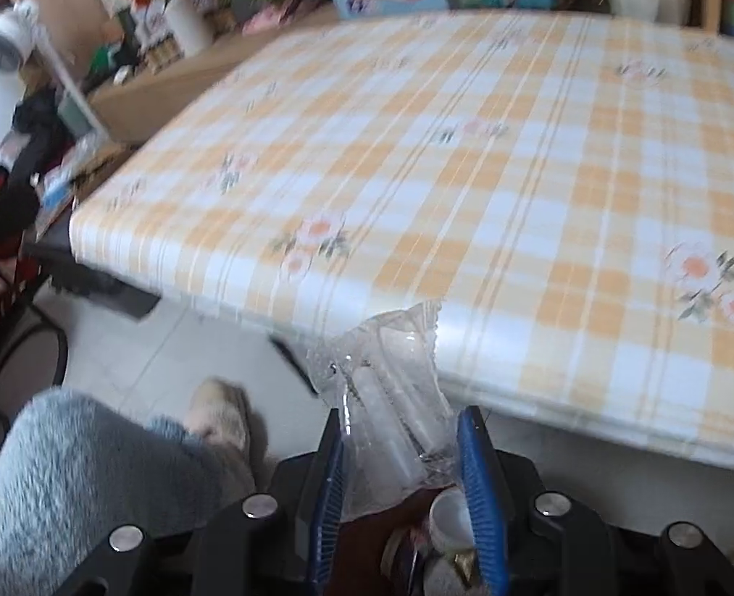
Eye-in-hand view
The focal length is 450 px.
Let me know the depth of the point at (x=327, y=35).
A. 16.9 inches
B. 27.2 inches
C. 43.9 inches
B
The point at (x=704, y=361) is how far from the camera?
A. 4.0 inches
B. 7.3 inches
B
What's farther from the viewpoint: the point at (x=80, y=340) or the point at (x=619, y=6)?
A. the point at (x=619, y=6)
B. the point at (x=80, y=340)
B
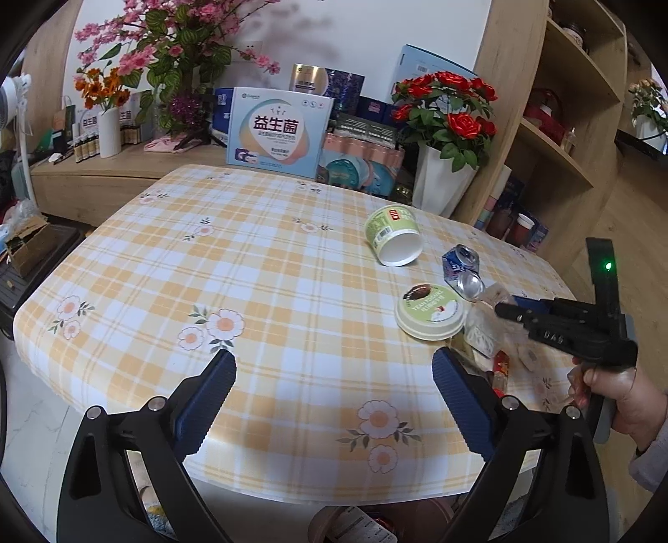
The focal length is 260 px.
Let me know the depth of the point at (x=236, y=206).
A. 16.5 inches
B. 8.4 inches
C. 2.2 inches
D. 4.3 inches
A
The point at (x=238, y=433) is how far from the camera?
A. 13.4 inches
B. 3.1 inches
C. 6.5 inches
C
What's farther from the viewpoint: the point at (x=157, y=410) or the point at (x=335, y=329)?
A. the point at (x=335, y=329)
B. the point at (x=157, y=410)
A
